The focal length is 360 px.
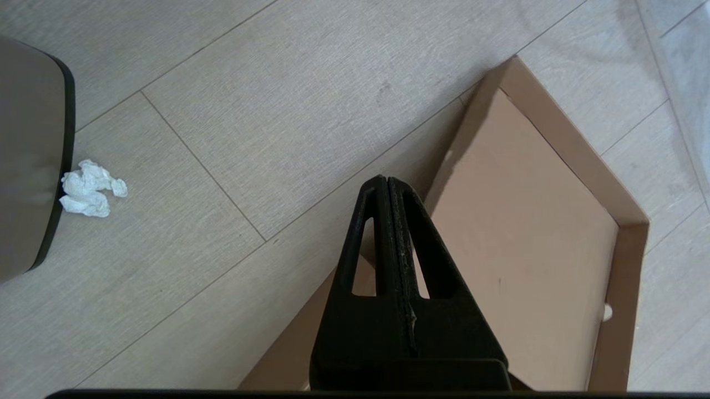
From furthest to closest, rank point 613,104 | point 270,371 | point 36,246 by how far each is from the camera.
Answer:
1. point 613,104
2. point 270,371
3. point 36,246

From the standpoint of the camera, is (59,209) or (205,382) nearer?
(59,209)

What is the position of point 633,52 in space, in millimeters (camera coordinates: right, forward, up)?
(400, 520, 218)

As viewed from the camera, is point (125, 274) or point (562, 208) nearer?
point (125, 274)

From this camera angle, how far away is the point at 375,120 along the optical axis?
1.412ft

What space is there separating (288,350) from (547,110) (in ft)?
1.40

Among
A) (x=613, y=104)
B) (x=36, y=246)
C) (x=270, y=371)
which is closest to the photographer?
(x=36, y=246)

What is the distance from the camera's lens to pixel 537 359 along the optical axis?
0.39 m

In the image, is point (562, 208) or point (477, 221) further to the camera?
point (562, 208)

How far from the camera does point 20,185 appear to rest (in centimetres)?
28.7

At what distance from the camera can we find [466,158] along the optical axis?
390 millimetres

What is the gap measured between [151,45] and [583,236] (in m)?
0.56

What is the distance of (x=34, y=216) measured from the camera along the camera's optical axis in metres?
0.31

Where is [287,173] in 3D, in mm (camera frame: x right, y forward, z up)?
(-78, 412, 34)

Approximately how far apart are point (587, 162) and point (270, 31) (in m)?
0.43

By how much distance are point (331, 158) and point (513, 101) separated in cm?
24.6

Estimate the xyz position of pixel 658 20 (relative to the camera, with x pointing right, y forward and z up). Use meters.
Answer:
(0.438, 0.523, 0.264)

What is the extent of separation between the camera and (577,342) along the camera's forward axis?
1.435ft

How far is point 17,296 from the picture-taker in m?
0.35

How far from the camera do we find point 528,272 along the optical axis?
0.41 m

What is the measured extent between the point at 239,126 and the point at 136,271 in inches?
7.47

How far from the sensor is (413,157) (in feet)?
1.48

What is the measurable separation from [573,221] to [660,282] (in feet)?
0.94
